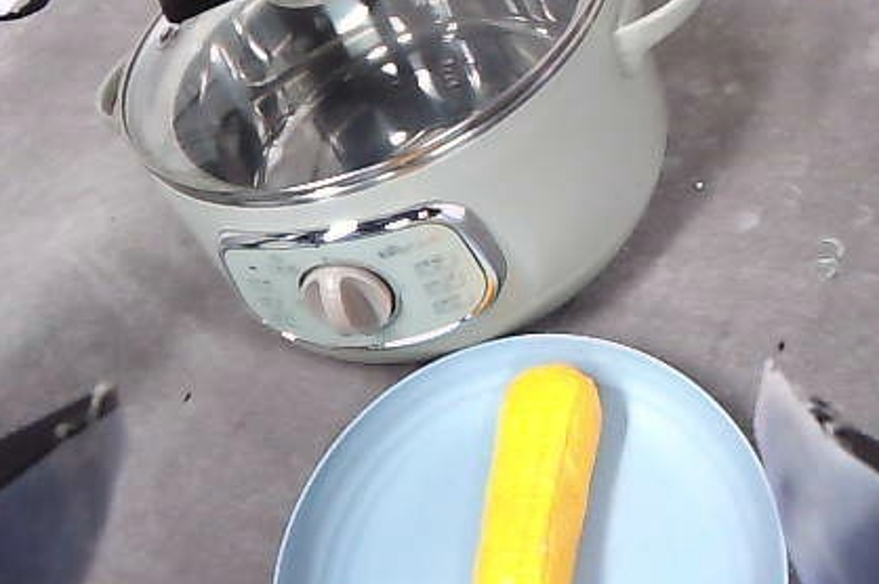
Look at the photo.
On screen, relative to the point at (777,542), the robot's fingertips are higher.
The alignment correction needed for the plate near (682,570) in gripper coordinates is 3 inches to the right and 7 inches down.
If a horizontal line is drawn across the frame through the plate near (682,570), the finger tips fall above it.
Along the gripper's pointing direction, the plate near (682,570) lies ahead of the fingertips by 7 inches.
